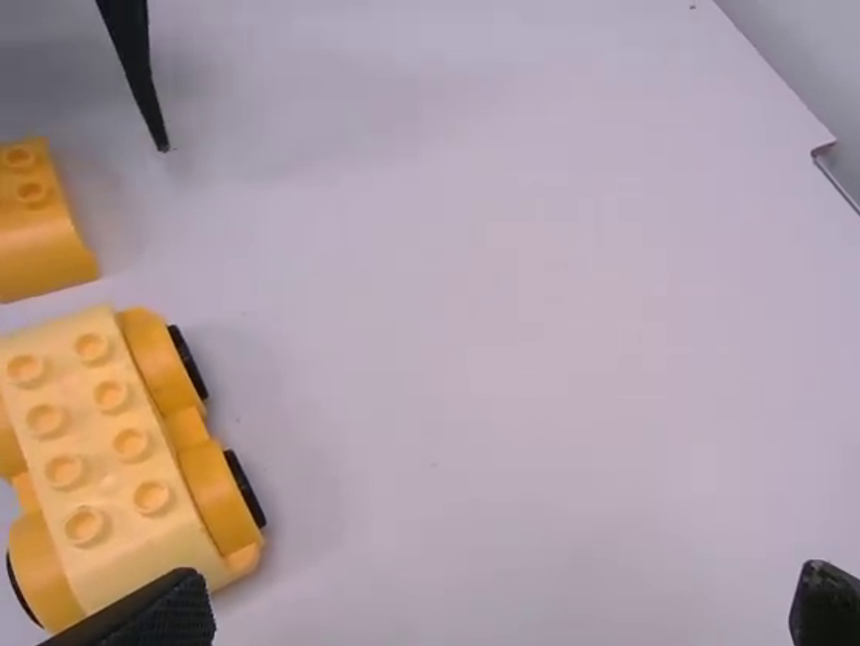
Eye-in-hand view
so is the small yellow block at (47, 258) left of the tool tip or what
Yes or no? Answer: yes
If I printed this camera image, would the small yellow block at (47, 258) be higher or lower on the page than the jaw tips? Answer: higher
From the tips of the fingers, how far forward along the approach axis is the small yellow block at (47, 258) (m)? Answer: 0.13 m
